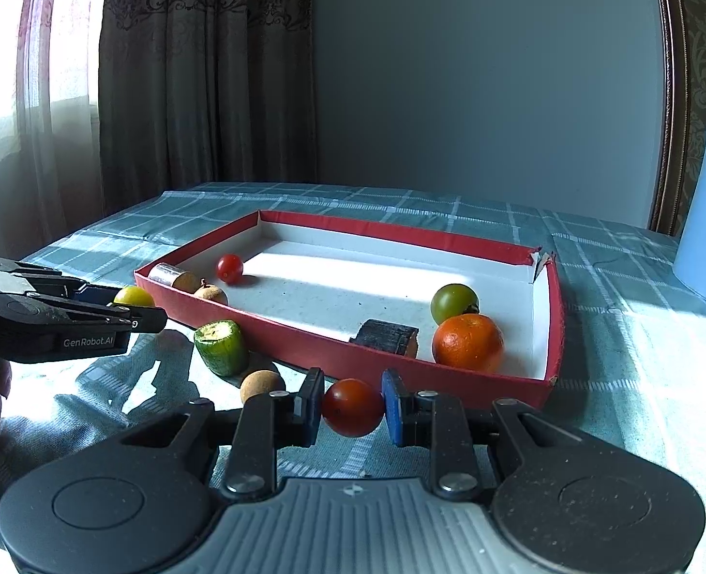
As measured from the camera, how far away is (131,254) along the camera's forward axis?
388mm

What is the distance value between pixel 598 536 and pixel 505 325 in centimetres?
23.7

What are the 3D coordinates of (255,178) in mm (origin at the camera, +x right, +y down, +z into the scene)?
(-346, -384, 1215)

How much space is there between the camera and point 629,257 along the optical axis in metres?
0.39

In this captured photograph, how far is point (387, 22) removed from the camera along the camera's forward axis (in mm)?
1007

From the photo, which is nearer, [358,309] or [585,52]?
[358,309]

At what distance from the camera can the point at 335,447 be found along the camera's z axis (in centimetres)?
16.8

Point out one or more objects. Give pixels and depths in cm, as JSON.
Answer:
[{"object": "red tray", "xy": [556, 316], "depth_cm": 21.6}, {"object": "red tomato", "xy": [353, 407], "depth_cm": 11.7}]

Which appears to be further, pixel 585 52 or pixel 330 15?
pixel 330 15

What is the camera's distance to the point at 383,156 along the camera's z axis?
1.23 meters

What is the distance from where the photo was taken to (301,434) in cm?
9.1

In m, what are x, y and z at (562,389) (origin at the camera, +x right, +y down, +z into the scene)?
(0.131, 0.064, 0.193)

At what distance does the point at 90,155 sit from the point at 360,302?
2.959 ft

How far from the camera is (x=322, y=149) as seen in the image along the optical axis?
1362mm

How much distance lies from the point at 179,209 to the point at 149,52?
1.972 feet

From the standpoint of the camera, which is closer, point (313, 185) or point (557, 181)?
point (313, 185)

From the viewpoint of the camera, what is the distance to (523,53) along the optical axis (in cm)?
82.4

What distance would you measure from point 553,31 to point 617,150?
0.40m
